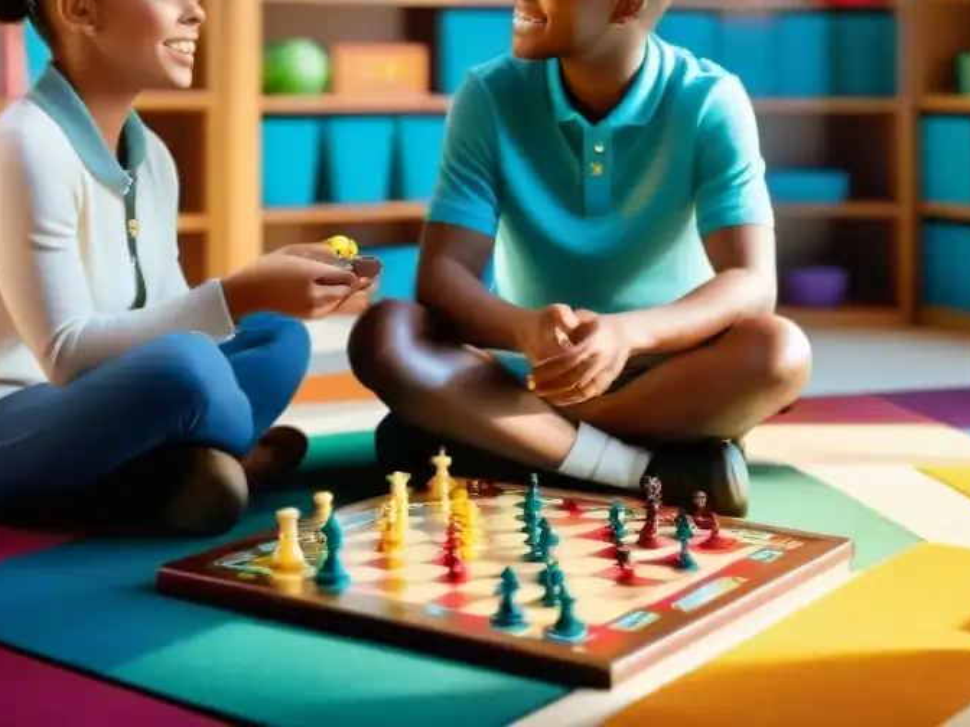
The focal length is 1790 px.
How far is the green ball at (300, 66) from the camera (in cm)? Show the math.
Edge pixels: (262, 66), (330, 66)
Actual size ~ 18.3 cm
Size in pixels = 330 - 262 = 68 px
Distance from the camera = focal length * actual size / size in pixels = 1790 * 18.3 / 68 = 481.7 cm
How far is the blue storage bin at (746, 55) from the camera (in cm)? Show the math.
Edge pixels: (751, 13), (751, 96)
Actual size ~ 23.1 cm
Size in pixels = 96 - 13 = 83 px
Distance from the camera = focal length * actual size / size in pixels = 1790 * 23.1 / 83 = 498.2 cm
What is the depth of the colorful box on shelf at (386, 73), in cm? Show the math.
Edge pixels: (330, 68), (430, 68)
Actual size ~ 27.5 cm
Size in pixels = 430 - 330 = 100 px
Distance from the camera = focal length * actual size / size in pixels = 1790 * 27.5 / 100 = 492.2 cm
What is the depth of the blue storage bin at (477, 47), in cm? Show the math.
Edge pixels: (452, 8), (452, 94)
Actual size ~ 23.9 cm
Size in pixels = 94 - 8 = 86 px
Distance from the camera = focal length * actual size / size in pixels = 1790 * 23.9 / 86 = 497.5 cm
